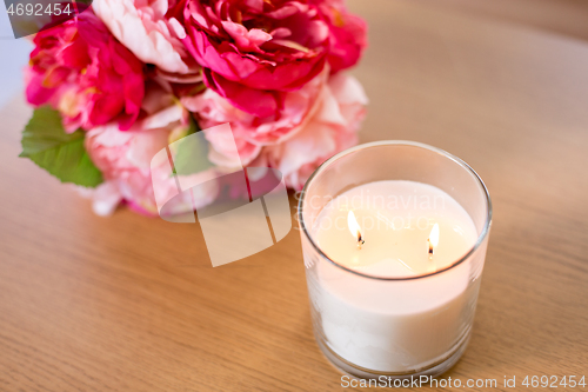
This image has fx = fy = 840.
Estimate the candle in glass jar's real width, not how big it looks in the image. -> 9.4 cm
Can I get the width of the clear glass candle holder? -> 8.6 cm
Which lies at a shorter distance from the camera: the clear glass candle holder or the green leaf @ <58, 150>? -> the clear glass candle holder
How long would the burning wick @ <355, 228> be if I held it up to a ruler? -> 2.0 cm
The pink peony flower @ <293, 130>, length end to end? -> 9.1 cm
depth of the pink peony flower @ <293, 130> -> 47.1 cm
